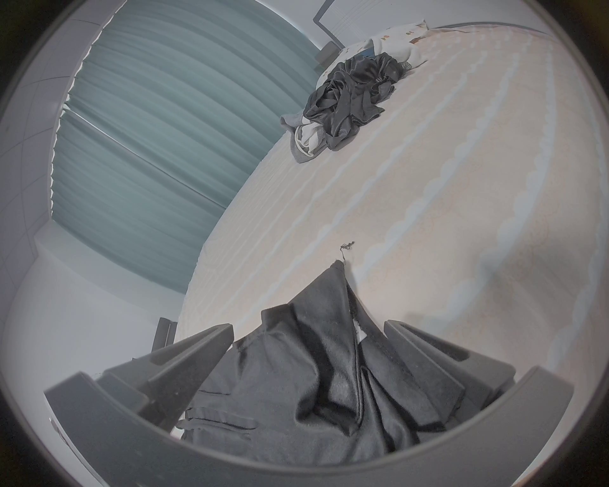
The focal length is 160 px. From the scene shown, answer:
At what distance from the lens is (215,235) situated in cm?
101.9

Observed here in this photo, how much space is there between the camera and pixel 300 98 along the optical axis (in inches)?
45.35

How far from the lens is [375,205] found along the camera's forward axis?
171 millimetres

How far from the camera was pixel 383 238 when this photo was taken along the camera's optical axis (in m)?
0.147

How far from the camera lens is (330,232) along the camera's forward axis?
203 mm

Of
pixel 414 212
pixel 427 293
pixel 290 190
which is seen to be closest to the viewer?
pixel 427 293

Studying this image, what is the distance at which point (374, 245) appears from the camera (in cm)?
15.0

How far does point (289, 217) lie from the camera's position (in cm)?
30.7

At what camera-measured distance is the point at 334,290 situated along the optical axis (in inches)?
5.90

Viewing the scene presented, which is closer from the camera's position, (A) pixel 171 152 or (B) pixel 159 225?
(A) pixel 171 152

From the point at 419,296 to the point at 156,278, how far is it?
9.316 feet

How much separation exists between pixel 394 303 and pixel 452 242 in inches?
2.54

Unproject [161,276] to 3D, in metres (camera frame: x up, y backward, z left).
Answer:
(-0.476, -1.855, 2.033)

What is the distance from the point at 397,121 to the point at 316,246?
0.234 metres

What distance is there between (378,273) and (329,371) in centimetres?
9.3

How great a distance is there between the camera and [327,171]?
0.931 feet

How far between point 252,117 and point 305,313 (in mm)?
1563

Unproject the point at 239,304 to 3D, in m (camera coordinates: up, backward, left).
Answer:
(-0.121, -0.298, 0.127)

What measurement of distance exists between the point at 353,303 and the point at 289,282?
103 millimetres

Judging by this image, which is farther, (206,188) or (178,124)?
(206,188)

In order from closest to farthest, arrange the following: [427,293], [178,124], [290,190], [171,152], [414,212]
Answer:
1. [427,293]
2. [414,212]
3. [290,190]
4. [178,124]
5. [171,152]

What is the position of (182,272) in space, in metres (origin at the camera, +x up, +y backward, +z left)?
(-0.412, -1.940, 1.686)

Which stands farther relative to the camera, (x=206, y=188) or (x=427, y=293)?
(x=206, y=188)
